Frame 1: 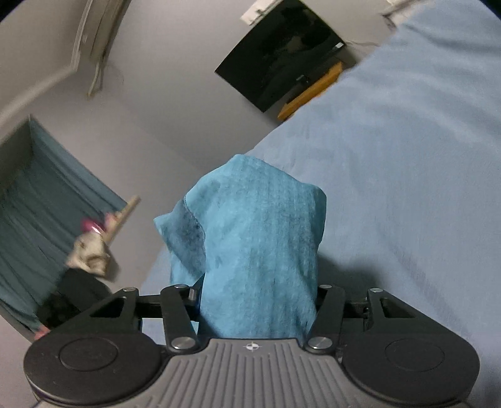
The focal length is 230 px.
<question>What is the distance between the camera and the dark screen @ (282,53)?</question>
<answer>Approximately 1.20 m.</answer>
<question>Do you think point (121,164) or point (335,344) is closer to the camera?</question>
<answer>Point (335,344).</answer>
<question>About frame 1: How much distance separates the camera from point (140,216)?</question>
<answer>Approximately 2.02 m.</answer>
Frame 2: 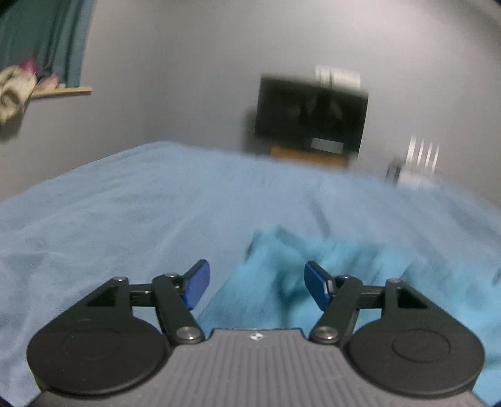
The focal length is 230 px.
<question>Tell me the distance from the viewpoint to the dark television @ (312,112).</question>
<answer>Approximately 1.47 m.</answer>
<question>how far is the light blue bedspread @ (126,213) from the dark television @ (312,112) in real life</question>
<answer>Approximately 1.41 m.</answer>
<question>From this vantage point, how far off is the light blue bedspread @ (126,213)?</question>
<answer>Approximately 0.39 m.</answer>
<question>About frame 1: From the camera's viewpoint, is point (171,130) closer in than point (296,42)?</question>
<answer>No.</answer>
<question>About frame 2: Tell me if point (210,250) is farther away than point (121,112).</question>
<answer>No.</answer>
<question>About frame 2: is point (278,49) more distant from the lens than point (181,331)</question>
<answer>Yes.</answer>
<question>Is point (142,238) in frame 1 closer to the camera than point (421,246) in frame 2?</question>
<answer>No.</answer>
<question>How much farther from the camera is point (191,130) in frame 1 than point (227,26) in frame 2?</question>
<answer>0.62 m.</answer>
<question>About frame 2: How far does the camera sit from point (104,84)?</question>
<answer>Approximately 1.35 m.</answer>
